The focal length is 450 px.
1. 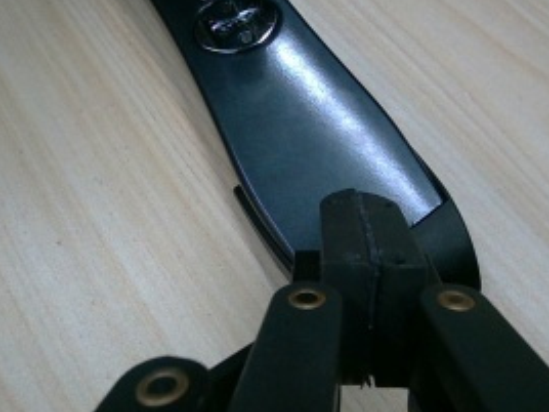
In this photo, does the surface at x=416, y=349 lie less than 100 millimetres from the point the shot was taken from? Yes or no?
Yes
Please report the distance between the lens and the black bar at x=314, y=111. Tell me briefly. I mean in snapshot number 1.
130 millimetres, roughly.
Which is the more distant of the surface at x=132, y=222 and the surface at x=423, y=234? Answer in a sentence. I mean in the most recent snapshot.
The surface at x=132, y=222 is farther.
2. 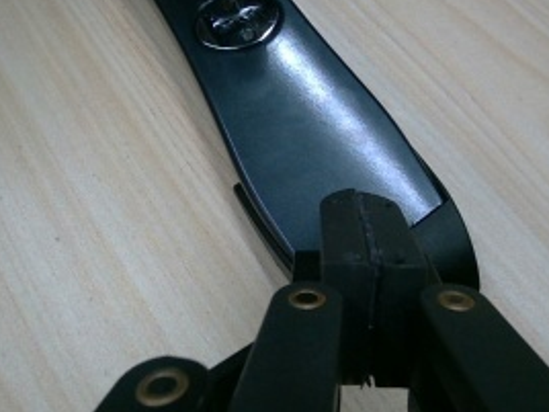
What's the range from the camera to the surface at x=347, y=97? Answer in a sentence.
The surface at x=347, y=97 sits about 130 millimetres away.
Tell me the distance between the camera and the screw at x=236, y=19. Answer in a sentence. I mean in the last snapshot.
I'd say 141 millimetres.
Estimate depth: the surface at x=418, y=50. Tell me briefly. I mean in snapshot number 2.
152 millimetres or so.
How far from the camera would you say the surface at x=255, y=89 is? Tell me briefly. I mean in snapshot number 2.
Roughly 133 millimetres.
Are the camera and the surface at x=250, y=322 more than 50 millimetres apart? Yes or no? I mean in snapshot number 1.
Yes
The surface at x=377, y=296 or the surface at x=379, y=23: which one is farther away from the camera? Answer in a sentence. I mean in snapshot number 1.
The surface at x=379, y=23, it's more distant.
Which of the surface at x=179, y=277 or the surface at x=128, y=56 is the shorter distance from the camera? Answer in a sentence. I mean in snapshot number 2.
The surface at x=179, y=277 sits closer.
